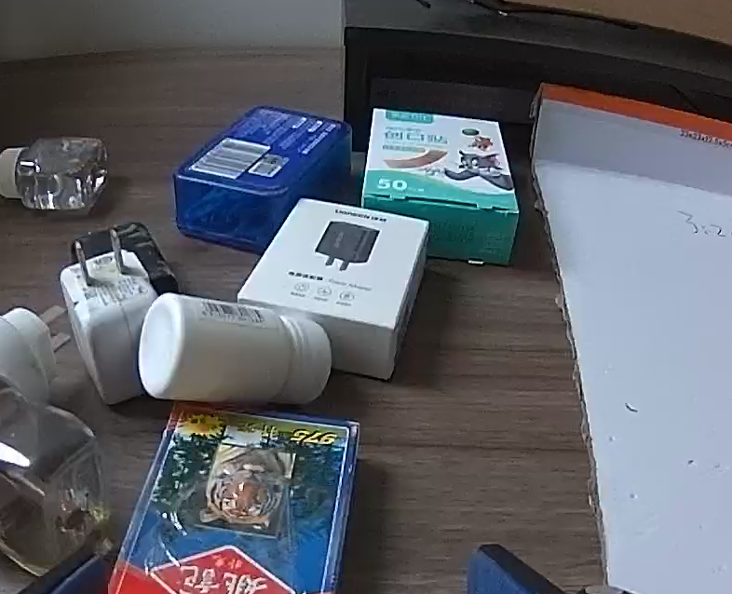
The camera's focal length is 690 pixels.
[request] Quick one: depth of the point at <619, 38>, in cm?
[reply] 39.7 cm
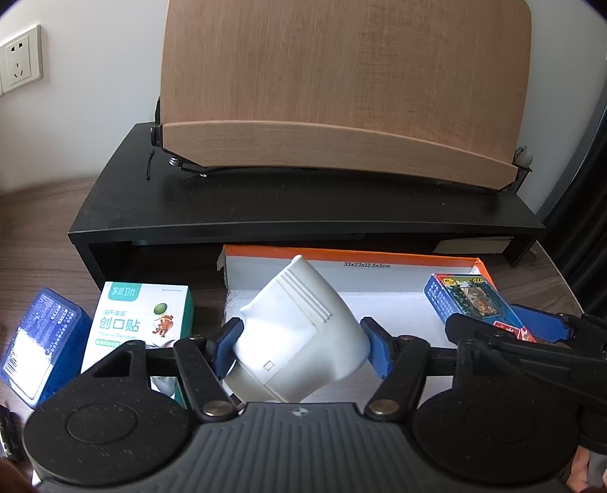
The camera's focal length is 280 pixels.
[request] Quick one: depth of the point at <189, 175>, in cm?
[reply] 20.3 cm
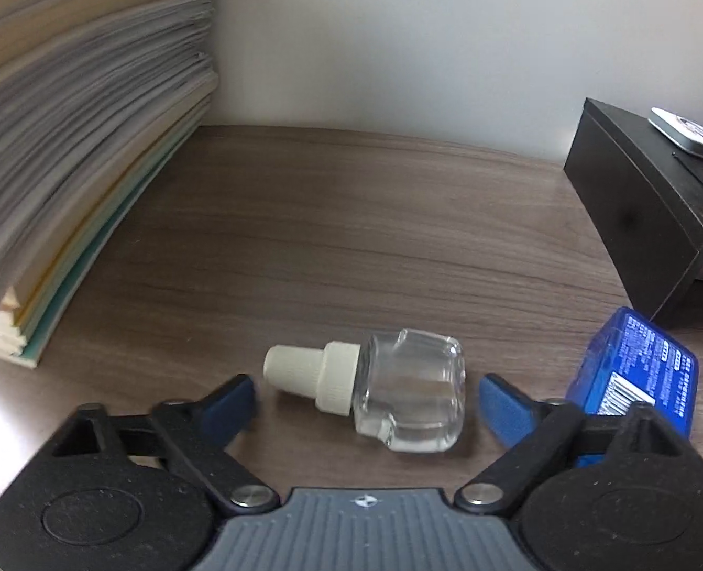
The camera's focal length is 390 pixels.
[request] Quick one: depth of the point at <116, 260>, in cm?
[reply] 21.3 cm
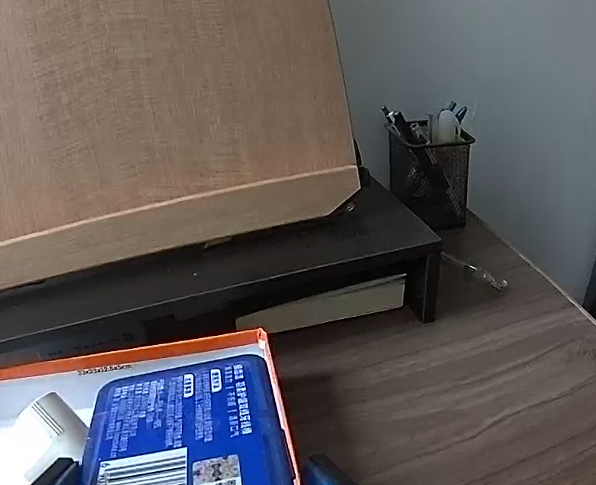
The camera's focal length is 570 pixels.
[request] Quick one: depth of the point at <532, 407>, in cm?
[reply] 37.6 cm
